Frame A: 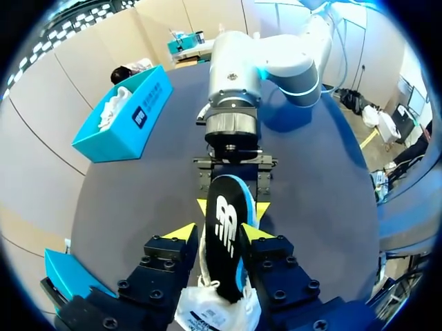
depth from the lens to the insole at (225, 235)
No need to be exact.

13cm.

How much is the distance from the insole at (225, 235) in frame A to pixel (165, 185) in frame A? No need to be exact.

23cm.

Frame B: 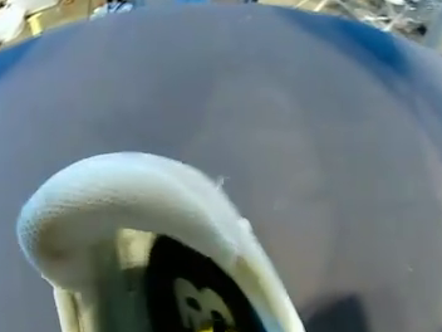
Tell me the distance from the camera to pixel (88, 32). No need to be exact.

23cm.

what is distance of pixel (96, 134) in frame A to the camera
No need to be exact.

28cm.

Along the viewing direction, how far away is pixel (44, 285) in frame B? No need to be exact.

14cm.

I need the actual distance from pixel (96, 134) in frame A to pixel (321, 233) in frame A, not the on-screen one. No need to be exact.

57cm.

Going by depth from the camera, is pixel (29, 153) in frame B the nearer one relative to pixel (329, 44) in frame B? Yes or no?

Yes.

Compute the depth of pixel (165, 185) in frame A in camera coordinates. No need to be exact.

32cm.

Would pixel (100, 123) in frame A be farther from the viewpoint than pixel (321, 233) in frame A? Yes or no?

Yes.

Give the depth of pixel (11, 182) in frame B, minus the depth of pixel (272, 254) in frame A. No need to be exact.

9cm.

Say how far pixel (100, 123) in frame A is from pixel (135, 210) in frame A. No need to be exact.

43cm.

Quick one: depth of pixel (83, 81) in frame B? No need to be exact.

20cm.

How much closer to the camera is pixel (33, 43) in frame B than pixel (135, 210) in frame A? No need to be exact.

8cm.

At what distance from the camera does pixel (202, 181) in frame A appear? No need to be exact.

23cm.

